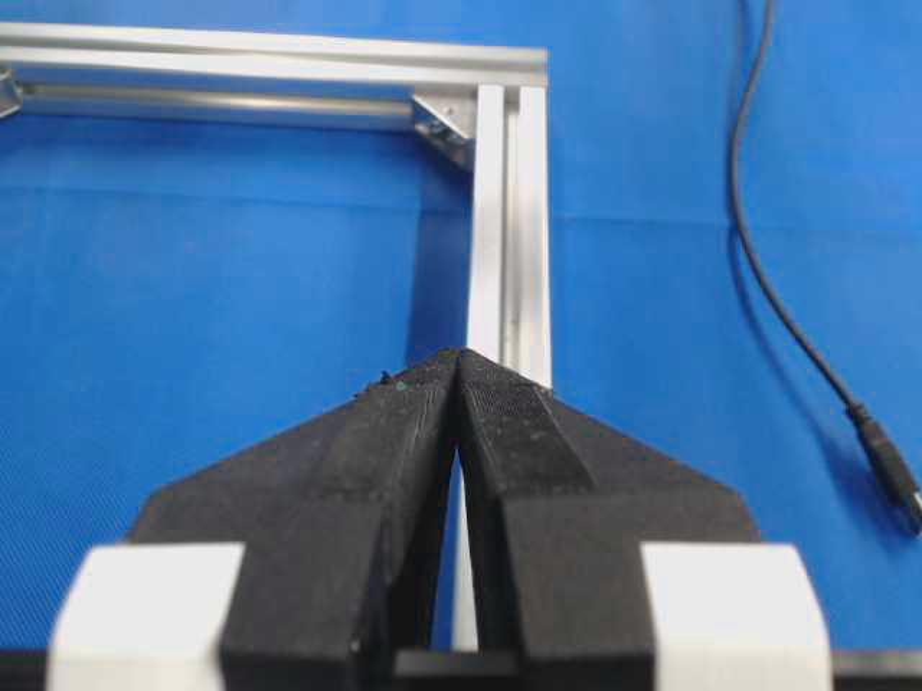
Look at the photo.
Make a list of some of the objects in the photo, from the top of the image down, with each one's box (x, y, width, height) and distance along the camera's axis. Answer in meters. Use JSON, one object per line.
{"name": "black cable", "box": [729, 0, 193, 534], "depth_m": 0.319}
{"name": "silver aluminum frame", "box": [0, 23, 552, 626], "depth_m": 0.409}

